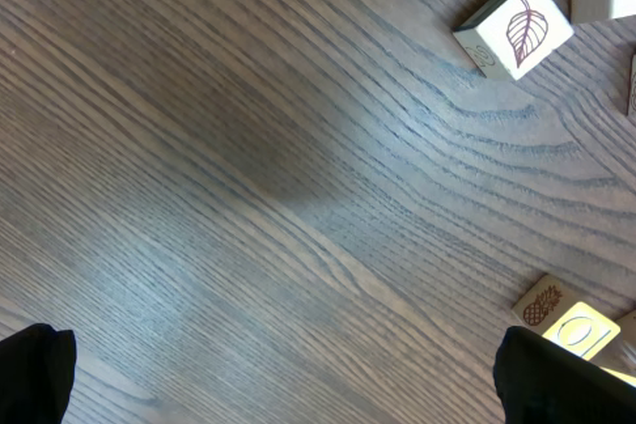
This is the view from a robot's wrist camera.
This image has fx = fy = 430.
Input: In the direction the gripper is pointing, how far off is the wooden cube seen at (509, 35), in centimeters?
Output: about 12 centimeters
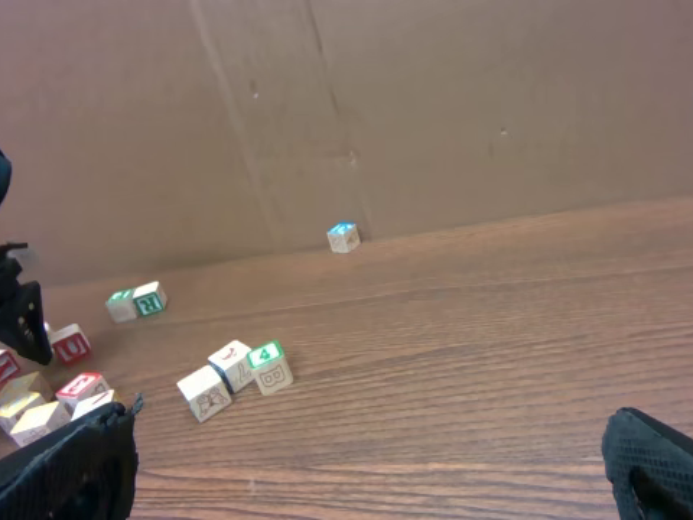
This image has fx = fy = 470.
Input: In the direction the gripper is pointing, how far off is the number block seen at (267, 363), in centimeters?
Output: about 25 centimeters
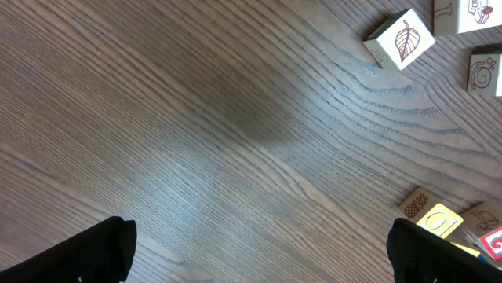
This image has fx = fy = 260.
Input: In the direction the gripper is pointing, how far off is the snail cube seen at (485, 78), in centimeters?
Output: about 12 centimeters
